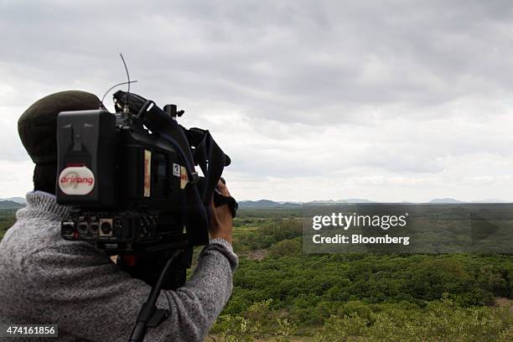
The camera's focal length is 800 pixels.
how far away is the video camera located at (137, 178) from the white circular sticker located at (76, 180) approx 0.13 meters
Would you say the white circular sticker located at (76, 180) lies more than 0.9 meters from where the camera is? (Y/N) Y
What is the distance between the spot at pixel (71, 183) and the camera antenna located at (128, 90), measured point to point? They're about 0.34 meters apart.
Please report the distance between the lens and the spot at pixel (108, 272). The camera is 1.82 meters from the spot at pixel (108, 272).
